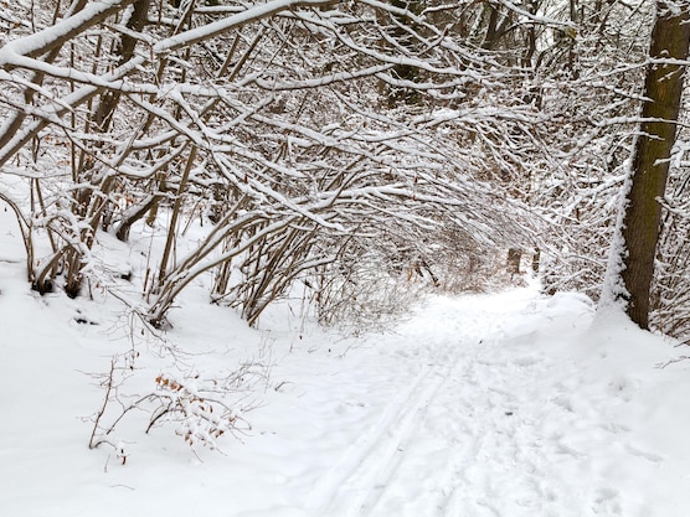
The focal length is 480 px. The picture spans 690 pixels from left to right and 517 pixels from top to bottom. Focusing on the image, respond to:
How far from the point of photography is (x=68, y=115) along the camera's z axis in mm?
5681

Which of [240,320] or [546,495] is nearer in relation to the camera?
[546,495]

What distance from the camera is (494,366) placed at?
24.1ft

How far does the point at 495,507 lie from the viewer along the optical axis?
3282 millimetres

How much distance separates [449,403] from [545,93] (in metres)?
4.11

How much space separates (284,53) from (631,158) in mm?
4840

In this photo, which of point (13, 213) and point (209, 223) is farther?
point (209, 223)

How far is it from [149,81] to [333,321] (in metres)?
5.66

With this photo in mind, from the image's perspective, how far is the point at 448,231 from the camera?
7.35 metres

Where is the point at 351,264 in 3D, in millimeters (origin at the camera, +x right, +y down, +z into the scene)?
(129, 117, 9166)

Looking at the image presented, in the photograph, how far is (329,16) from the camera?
4471 millimetres

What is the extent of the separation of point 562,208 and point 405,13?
506 centimetres

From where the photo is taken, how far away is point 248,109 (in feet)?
15.4

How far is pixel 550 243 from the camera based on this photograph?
300 inches

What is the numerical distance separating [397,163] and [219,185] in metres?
2.91

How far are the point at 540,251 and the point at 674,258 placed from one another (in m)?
1.97

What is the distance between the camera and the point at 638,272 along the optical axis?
6333 mm

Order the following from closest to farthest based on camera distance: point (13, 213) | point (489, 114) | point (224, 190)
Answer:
point (489, 114) < point (13, 213) < point (224, 190)

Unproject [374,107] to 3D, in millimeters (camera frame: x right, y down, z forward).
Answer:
(458, -2380, 7587)

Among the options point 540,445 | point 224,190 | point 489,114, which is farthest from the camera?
point 224,190

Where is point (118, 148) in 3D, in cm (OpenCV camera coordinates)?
(-263, -128, 558)

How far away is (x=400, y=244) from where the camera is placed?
354 inches
